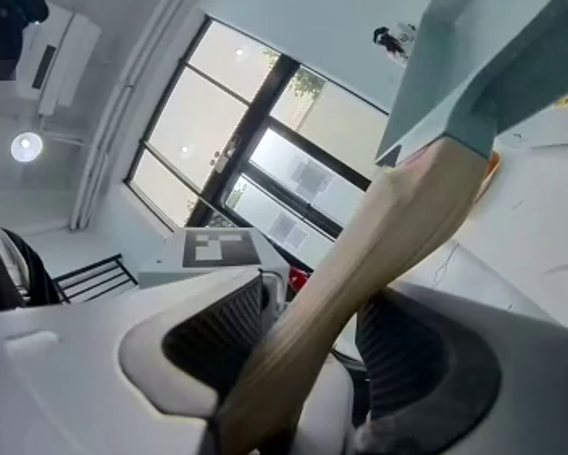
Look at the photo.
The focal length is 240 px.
What is the depth value of the point at (412, 12) (m)?
1.96 m
Next, the distance between the point at (207, 212) and the point at (321, 205). Use m.
1.89 m
What's the difference between how far the point at (326, 115) is and how far the point at (528, 152) is from the camera (m)?
2.75 m
The point at (207, 212) or the point at (350, 8): which one is farther away from the camera?
the point at (207, 212)
I want to know how far the point at (326, 115) is from the point at (528, 152). Use m.
3.10 m
Estimate the distance from the camera to the point at (321, 205). Use m.
3.38 m
